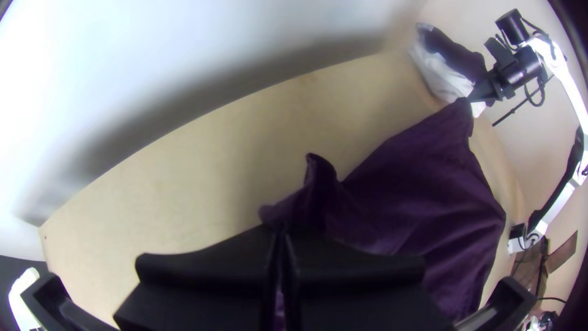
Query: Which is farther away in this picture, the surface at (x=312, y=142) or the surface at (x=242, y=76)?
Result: surface at (x=242, y=76)
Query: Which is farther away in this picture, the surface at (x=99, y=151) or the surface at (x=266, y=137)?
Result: surface at (x=99, y=151)
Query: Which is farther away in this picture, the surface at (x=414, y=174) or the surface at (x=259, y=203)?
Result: surface at (x=414, y=174)
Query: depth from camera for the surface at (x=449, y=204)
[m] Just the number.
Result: 0.291
